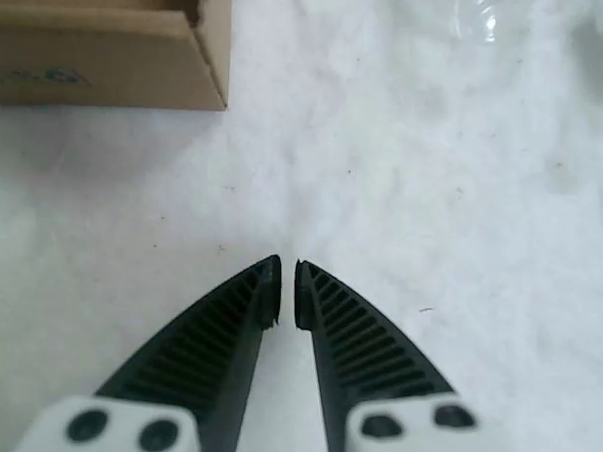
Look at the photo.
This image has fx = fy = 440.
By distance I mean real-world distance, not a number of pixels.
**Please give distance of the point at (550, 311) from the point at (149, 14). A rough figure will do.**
15 centimeters

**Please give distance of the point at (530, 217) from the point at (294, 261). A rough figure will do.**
9 centimeters

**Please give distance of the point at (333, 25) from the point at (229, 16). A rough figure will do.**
4 centimeters

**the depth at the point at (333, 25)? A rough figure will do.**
16 centimeters

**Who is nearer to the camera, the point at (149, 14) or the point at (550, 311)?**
the point at (149, 14)

